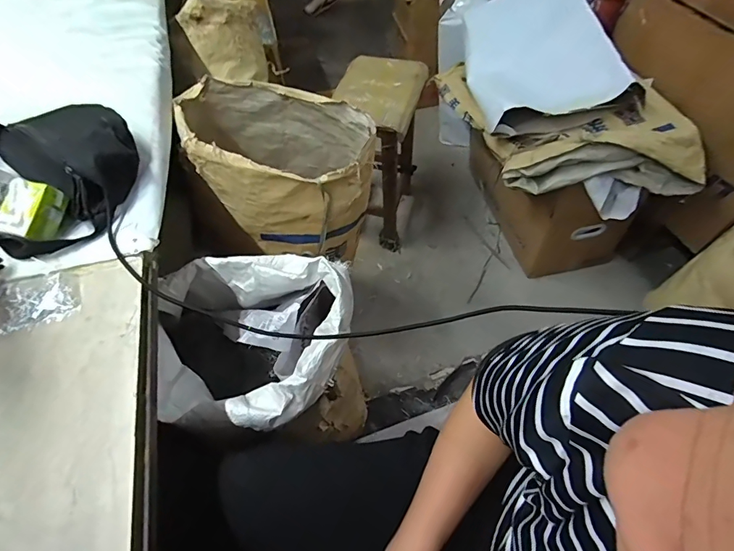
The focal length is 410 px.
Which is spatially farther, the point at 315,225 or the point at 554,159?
the point at 554,159

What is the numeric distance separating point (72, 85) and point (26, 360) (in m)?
0.639

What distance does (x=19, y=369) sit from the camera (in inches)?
17.37

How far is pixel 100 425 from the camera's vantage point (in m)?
0.405

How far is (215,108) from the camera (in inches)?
36.12

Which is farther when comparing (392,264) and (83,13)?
(392,264)

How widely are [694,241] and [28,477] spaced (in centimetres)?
155.8

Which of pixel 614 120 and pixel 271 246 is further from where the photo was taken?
pixel 614 120

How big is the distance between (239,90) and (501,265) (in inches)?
40.51

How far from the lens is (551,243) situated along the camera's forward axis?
1360 millimetres

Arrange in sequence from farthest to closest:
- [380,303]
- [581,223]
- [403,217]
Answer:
[403,217]
[380,303]
[581,223]

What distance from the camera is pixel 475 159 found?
1.710 m

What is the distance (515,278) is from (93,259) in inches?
50.54

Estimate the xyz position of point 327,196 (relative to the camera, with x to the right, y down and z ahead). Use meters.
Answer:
(-0.075, -0.152, 0.796)

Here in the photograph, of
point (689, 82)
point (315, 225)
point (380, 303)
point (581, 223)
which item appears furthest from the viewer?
point (380, 303)

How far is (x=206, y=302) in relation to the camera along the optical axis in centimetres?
76.2

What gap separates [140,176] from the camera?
2.078 feet

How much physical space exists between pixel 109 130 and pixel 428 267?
3.530 ft

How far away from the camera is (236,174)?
743mm

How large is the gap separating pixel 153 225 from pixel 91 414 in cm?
26.2

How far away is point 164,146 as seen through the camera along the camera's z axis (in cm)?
70.6

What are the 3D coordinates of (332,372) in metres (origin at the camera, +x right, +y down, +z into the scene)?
(-0.048, 0.134, 0.575)

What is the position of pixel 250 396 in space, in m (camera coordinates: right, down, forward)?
(-0.167, 0.174, 0.593)
